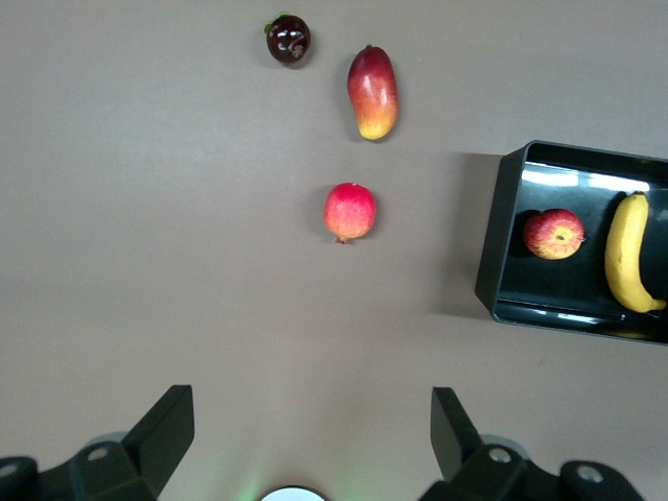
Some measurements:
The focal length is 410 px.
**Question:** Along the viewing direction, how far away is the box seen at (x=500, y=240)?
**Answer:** About 55.2 cm.

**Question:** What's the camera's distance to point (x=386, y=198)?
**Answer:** About 62.0 cm.

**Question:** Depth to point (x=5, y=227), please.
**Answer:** About 63.4 cm.

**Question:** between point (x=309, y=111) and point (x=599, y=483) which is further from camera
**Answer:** Point (x=309, y=111).

